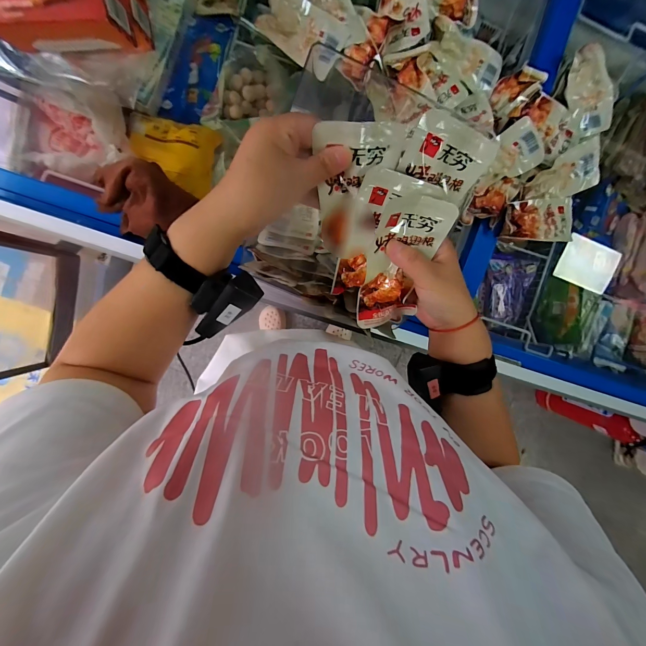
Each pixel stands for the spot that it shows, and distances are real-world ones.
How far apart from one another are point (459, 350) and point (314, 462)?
0.703ft

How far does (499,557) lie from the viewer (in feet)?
0.554

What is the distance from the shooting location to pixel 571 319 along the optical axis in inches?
27.34

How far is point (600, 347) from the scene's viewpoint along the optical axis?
2.376 ft

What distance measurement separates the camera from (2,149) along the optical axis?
656mm

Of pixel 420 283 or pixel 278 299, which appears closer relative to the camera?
pixel 420 283

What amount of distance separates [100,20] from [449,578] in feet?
1.956

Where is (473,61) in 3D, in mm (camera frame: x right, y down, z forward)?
(250, -434, 492)

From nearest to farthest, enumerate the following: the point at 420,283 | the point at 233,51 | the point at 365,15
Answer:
the point at 420,283 < the point at 365,15 < the point at 233,51

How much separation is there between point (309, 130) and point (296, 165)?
34 millimetres

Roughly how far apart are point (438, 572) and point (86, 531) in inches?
6.95

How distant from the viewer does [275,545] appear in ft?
0.493

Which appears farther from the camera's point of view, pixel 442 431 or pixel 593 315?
pixel 593 315

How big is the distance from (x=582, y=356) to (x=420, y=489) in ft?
2.588

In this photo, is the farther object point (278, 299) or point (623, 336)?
point (623, 336)

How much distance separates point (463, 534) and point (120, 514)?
18.4cm

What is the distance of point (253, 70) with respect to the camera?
0.621 meters

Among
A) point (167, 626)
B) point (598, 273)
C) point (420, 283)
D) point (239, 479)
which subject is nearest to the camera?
point (167, 626)

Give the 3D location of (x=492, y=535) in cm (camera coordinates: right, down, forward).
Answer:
(10.1, 12.7, 17.6)

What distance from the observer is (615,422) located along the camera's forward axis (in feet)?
3.514

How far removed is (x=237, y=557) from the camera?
141mm

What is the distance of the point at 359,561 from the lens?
0.507 ft

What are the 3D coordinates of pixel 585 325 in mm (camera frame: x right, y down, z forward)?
(640, 7, 721)
